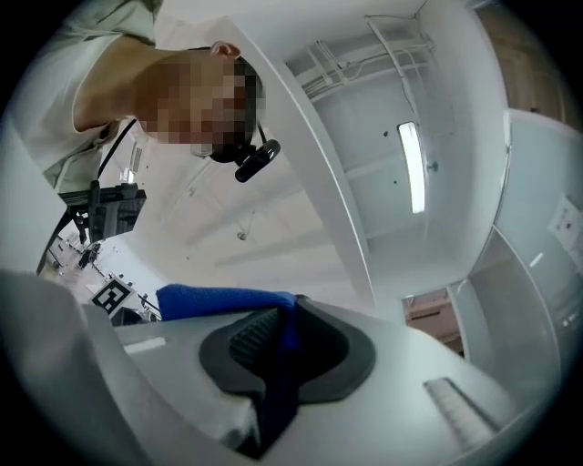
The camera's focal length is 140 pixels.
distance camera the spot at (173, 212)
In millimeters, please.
It's roughly 3183 mm from the lens.
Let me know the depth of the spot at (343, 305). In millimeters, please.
The camera is 4163 mm from the spot at (343, 305).
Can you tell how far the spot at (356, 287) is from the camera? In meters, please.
1.570 m or so.
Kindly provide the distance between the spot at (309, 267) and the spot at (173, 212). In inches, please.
Just about 162.7 in.
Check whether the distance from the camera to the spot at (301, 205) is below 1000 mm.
no
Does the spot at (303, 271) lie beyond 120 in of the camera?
yes
